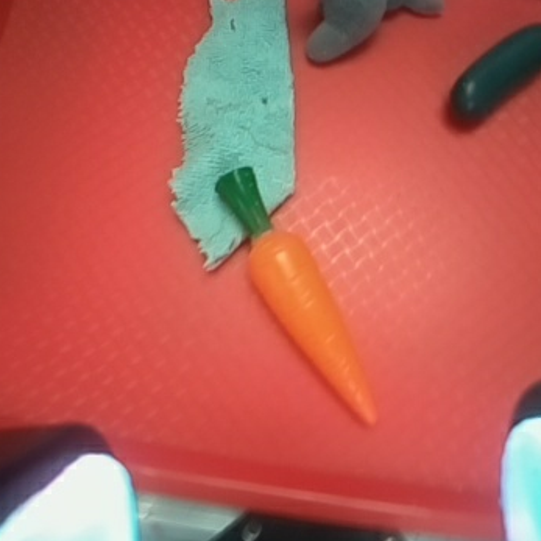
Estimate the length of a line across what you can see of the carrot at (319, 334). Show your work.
True size: about 12.8 cm
Opposite edges: (226, 173), (372, 424)
Apparent size = sqrt((372 - 226)^2 + (424 - 173)^2) = 290 px
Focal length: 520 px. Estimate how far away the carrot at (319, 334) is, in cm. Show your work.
Distance from the camera = focal length * true size / apparent size = 520 * 12.8 / 290 = 23.0 cm
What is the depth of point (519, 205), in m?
0.26
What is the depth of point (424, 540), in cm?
23.1
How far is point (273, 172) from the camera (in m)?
0.24
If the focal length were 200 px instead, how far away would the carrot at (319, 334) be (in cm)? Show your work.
Distance from the camera = focal length * true size / apparent size = 200 * 12.8 / 290 = 8.8 cm
